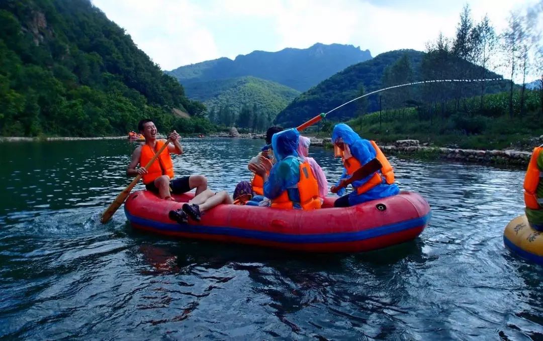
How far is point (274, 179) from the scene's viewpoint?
16.9 ft

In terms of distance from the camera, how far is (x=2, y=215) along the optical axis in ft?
24.2

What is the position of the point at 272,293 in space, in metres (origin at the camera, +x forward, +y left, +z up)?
(4.12, -0.01, -1.30)

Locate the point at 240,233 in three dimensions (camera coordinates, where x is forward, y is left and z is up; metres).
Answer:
(5.52, 0.44, -0.90)

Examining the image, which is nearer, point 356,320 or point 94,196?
point 356,320

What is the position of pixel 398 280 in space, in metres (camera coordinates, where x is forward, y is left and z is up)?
(4.36, -1.42, -1.23)

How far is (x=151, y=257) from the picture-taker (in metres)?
5.24

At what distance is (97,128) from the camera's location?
51.1m

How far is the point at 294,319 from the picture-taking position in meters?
3.57

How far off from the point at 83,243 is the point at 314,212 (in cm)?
344

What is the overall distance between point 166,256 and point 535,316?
4190 mm

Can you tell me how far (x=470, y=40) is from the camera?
1120 inches

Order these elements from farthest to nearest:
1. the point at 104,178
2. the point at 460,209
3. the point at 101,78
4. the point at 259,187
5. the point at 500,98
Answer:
the point at 101,78 > the point at 500,98 > the point at 104,178 > the point at 460,209 > the point at 259,187

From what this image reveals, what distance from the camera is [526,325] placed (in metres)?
3.33

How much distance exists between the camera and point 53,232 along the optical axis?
630 centimetres

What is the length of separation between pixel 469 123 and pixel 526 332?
75.8 feet

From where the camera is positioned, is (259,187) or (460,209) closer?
(259,187)

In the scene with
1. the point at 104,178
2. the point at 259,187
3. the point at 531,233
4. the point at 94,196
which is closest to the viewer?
the point at 531,233

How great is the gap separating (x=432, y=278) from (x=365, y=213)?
1099 mm

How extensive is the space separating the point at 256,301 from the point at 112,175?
1098 cm

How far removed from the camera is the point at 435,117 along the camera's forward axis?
104ft

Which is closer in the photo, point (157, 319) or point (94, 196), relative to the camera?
point (157, 319)

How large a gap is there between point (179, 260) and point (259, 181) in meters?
2.00
